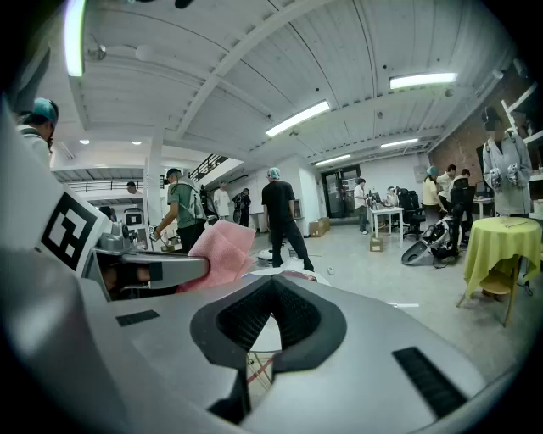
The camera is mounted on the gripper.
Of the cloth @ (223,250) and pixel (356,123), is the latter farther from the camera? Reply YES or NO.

YES

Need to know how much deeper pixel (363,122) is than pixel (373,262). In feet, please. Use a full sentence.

Subtracting the depth of pixel (373,262) from that of pixel (363,122) gives 2.2 feet.

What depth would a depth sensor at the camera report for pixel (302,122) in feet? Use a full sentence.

From the viewpoint of this photo, pixel (302,122) is 8.1 feet away.

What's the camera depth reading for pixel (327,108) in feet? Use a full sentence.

The camera's distance to pixel (327,108) comes out to 5.1 feet.

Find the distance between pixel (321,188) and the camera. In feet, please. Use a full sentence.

In this image, the depth of pixel (321,188) is roughly 18.6 feet.

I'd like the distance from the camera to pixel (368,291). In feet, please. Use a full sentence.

Looking through the camera, pixel (368,291) is about 3.7 feet away.

